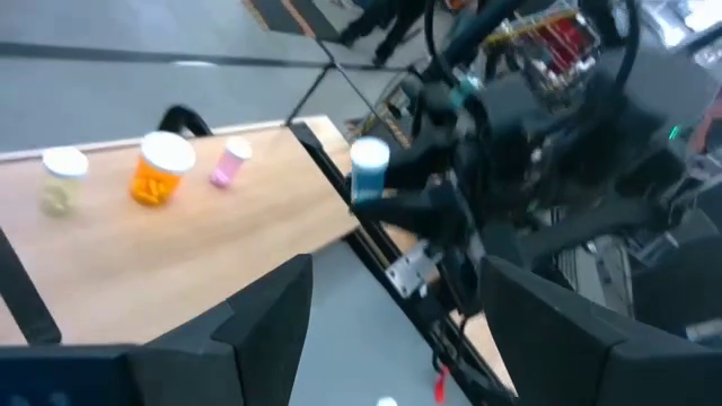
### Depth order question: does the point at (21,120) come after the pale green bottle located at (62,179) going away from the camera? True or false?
true

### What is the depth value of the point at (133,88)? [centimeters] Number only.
154.5

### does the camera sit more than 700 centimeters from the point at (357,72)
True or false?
false

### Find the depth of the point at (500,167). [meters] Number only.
0.247

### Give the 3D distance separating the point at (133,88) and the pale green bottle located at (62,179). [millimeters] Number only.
1556

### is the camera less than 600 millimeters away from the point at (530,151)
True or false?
true

